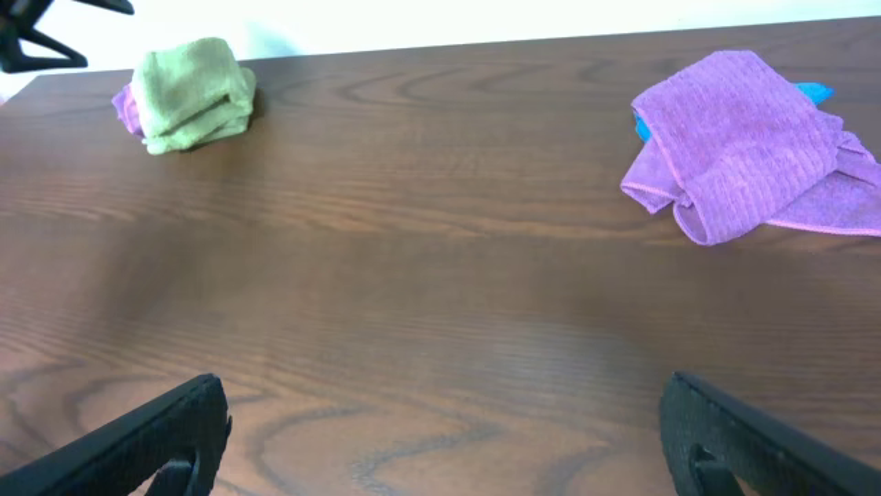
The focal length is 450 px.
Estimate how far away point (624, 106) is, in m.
0.51
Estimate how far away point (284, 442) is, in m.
0.36
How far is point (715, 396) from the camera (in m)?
0.08
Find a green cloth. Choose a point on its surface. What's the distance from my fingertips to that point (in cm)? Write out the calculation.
Where the fingertips would meet: at (435, 410), depth ≈ 9.5 cm
Green cloth: at (194, 88), depth ≈ 59.8 cm
Forward = object depth - fingertip depth = 59.8 - 9.5 = 50.3 cm
Right of the fingertips ≈ -32.6 cm
Down from the fingertips ≈ -24.7 cm
Total distance = sqrt(forward^2 + right^2 + down^2) = sqrt(50.3^2 + (-32.6)^2 + (-24.7)^2) = 64.8 cm
